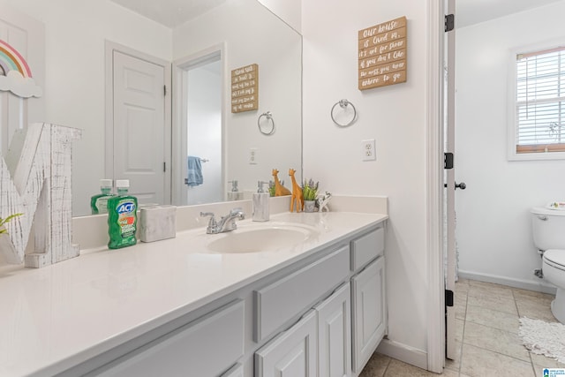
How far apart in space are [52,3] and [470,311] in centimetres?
273

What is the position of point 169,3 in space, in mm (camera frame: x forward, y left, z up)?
(1111, 437, 719)

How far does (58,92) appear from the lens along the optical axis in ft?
2.71

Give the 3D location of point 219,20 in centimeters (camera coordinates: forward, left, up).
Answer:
(134, 30, 79)

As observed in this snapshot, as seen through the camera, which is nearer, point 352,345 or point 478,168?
point 352,345

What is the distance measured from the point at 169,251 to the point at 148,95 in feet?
1.90

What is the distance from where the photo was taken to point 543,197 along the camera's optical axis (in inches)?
91.4

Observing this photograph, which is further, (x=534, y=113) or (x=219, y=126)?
(x=534, y=113)

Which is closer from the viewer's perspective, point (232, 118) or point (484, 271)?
point (232, 118)

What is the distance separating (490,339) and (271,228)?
152cm

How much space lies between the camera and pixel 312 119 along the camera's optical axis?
6.03 feet

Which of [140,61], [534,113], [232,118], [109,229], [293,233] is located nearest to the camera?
[109,229]

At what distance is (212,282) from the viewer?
59cm

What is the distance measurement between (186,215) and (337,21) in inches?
56.1

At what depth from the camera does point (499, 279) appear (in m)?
2.52

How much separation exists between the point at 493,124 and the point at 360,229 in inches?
83.9

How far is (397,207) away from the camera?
4.98ft

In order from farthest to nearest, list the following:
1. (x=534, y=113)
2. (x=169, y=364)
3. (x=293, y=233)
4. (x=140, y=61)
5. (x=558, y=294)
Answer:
(x=534, y=113), (x=558, y=294), (x=293, y=233), (x=140, y=61), (x=169, y=364)

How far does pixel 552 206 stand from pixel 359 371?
2.15 meters

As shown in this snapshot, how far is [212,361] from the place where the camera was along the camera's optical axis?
0.57 metres

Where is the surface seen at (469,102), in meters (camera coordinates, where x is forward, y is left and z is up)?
(2.60, -1.70, 0.78)

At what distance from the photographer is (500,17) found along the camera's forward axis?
246 centimetres

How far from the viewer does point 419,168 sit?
144 centimetres
